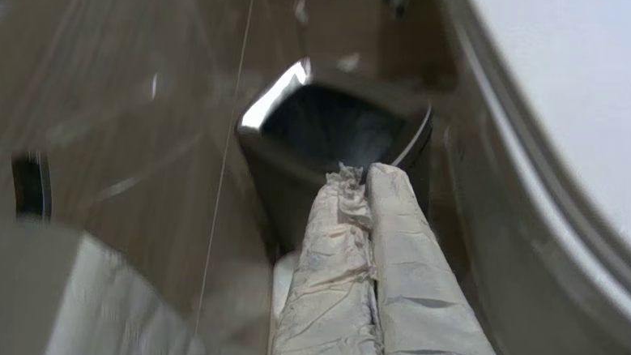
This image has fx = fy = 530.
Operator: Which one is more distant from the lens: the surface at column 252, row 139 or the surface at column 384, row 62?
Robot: The surface at column 384, row 62 is further.
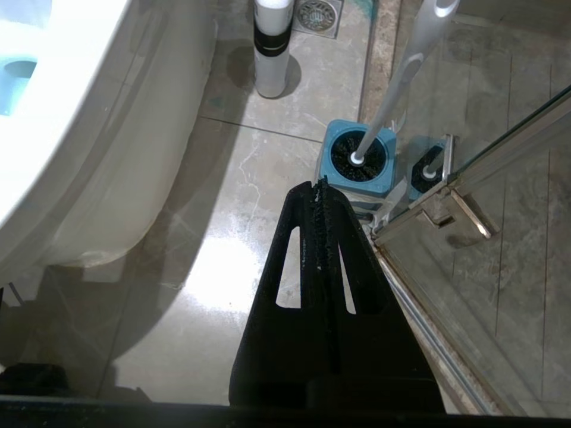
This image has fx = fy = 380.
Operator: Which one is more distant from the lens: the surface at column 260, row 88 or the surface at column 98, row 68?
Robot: The surface at column 260, row 88 is further.
